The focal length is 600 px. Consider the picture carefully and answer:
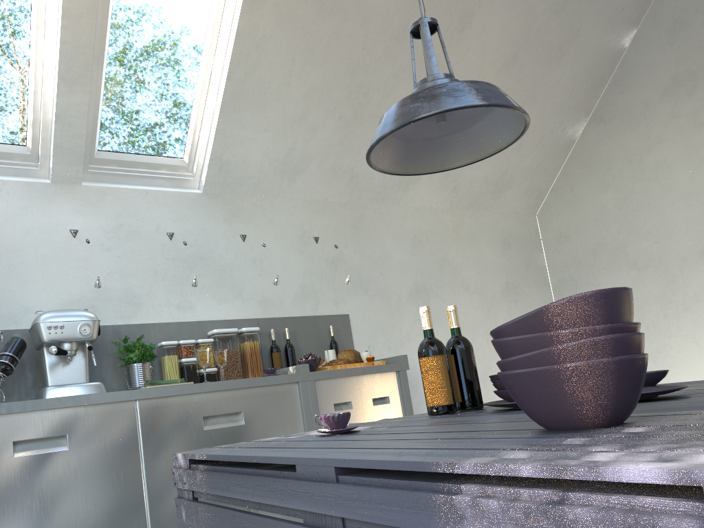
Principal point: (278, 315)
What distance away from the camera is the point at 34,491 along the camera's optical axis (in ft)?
9.03

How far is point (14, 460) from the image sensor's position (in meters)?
2.73

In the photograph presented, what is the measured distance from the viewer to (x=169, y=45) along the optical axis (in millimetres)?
3592

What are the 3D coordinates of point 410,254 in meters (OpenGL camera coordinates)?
(1.09, 0.50, -4.91)

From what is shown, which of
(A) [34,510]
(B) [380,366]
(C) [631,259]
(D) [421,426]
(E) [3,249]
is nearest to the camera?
(D) [421,426]

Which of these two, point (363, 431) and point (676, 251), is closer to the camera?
point (363, 431)

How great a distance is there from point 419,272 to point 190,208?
1.98m

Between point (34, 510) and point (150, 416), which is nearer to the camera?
point (34, 510)

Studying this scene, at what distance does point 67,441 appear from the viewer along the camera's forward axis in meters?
2.86

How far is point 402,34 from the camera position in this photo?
13.2 feet

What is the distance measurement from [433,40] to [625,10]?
72.1 inches

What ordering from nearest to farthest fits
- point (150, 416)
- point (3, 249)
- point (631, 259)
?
point (150, 416), point (3, 249), point (631, 259)

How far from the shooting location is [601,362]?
89cm

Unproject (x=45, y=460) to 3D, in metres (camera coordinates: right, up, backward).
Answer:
(-1.09, -0.68, -2.80)

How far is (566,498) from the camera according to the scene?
63 centimetres

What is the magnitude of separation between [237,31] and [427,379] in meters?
2.60

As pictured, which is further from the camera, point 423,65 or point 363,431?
point 423,65

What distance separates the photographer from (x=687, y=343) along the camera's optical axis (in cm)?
469

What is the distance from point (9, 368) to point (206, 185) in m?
1.80

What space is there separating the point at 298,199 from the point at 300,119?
2.01 feet

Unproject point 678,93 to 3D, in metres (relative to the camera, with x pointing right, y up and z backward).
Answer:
(3.12, 1.71, -4.65)

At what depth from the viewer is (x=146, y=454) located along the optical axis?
3.03 metres

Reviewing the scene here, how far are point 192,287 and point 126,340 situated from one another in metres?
0.57
